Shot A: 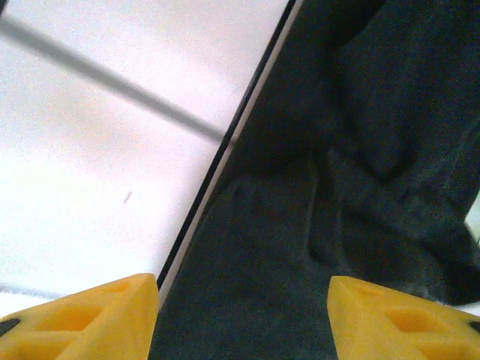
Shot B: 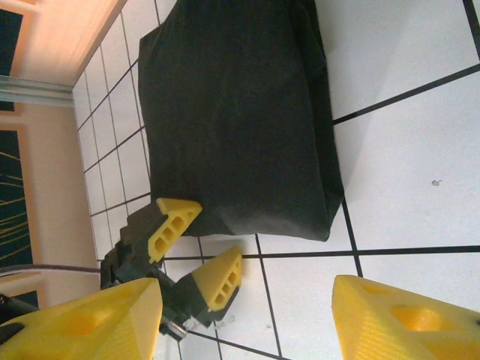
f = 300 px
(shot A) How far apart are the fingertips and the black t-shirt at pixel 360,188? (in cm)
roughly 11.5cm

